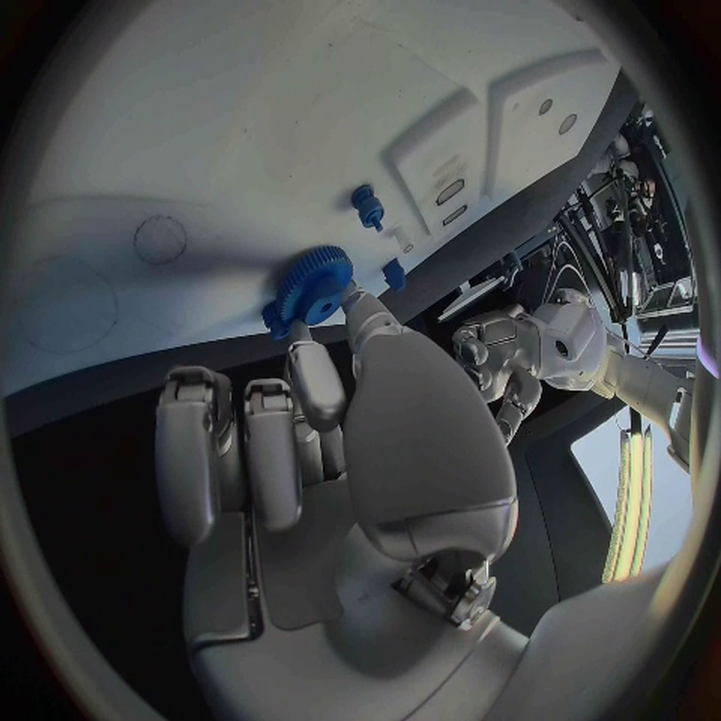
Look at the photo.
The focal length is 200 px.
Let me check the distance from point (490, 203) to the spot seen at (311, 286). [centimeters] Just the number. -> 19.6
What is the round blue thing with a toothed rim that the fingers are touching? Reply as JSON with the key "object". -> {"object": "gear"}
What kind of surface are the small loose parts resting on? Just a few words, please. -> A smooth, pale white tabletop
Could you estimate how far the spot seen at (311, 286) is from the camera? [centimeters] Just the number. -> 12.8
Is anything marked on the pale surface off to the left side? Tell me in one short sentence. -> Yes, there are faint circular outlines on it.
